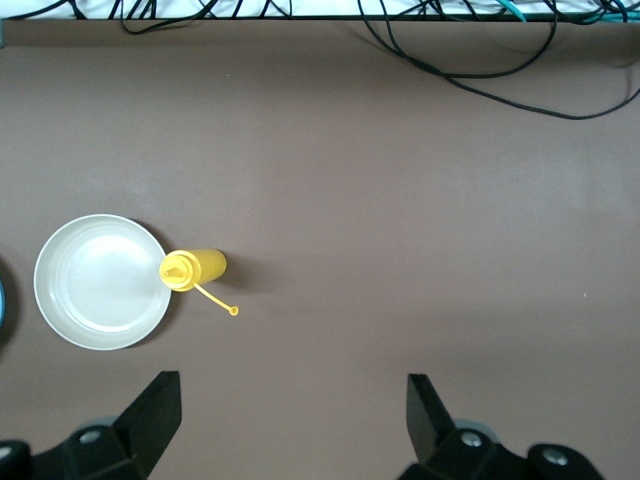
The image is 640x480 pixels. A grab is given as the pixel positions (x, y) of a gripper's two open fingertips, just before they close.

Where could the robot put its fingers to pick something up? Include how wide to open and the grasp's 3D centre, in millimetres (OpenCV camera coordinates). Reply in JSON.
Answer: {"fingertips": [[162, 297], [201, 247]], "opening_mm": 74, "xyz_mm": [-164, 36, 451]}

